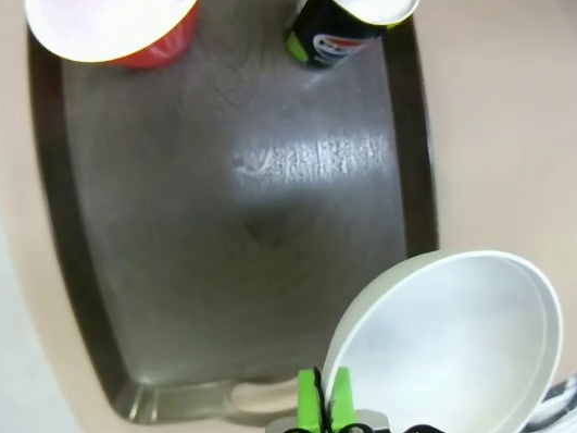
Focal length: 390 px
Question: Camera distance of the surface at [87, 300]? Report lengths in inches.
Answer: Looks like 10.5 inches.

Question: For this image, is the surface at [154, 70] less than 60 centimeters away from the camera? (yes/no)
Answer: yes

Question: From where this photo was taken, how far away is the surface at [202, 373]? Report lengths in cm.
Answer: Roughly 30.7 centimeters from the viewpoint.

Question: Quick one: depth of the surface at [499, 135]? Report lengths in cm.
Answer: Somewhere near 30.6 centimeters.

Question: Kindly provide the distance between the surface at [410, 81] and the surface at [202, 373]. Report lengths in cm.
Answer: That's roughly 28.9 centimeters.

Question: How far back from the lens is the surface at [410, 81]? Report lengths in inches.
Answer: It's about 11.1 inches away.

